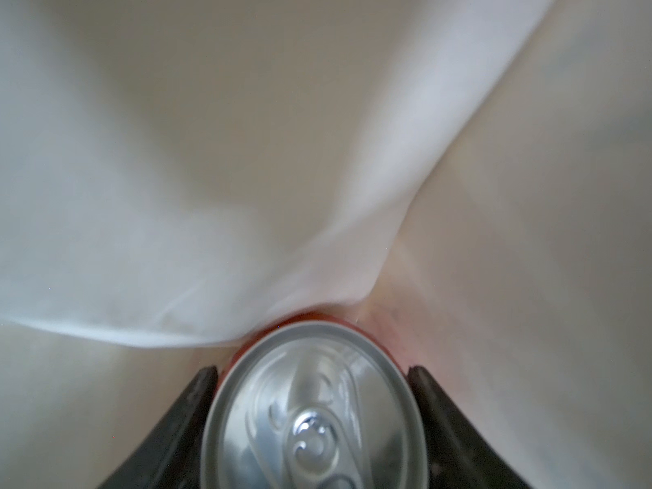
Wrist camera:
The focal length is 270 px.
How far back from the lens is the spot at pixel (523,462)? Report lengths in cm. 15.3
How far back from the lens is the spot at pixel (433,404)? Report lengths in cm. 8.6
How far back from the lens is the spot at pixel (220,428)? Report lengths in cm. 7.1
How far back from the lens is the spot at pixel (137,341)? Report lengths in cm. 10.0
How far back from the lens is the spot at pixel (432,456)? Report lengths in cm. 8.3
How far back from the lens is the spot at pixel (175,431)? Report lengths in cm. 7.0
